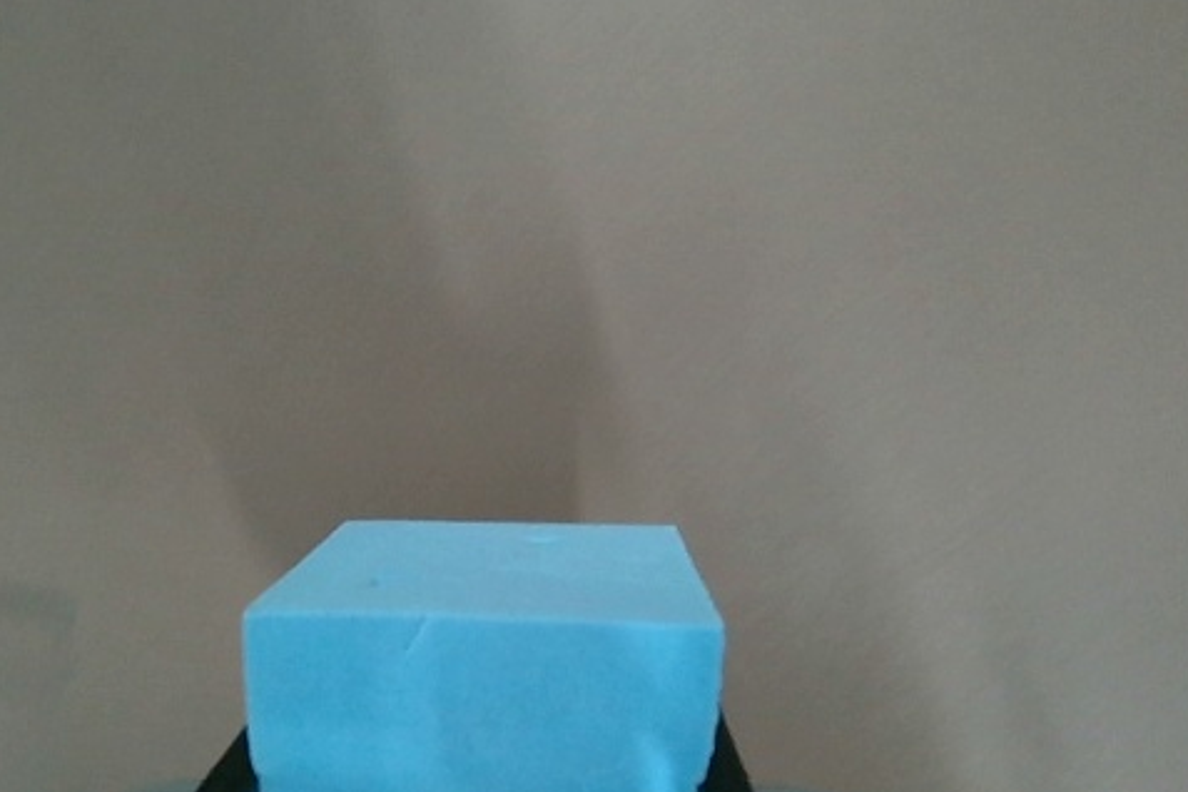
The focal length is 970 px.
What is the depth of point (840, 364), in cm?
22.6
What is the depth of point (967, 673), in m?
0.234
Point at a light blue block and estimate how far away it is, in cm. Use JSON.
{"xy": [481, 701], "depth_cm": 11.9}
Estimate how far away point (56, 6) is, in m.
0.219
